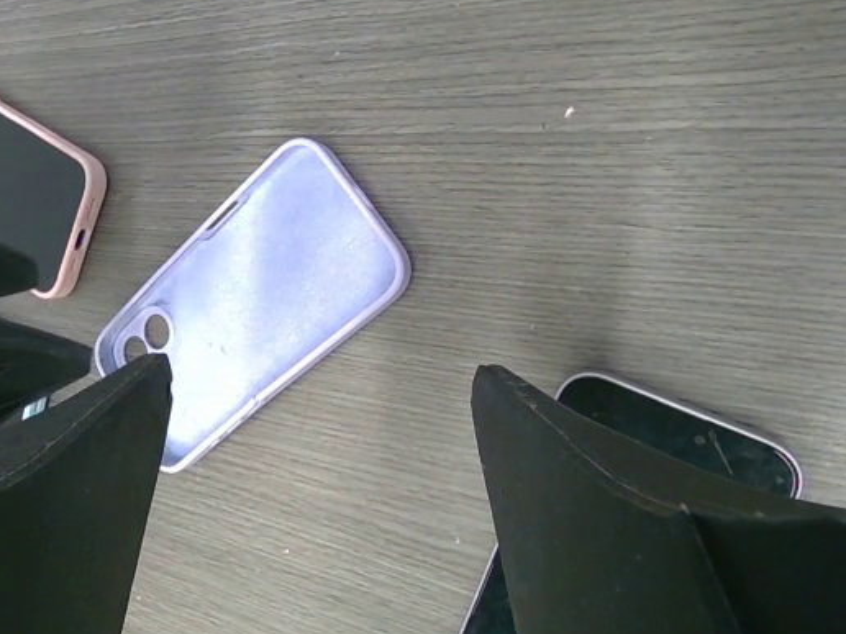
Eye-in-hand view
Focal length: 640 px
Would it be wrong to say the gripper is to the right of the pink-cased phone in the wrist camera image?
No
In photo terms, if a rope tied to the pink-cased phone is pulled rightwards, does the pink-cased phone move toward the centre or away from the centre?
Toward the centre
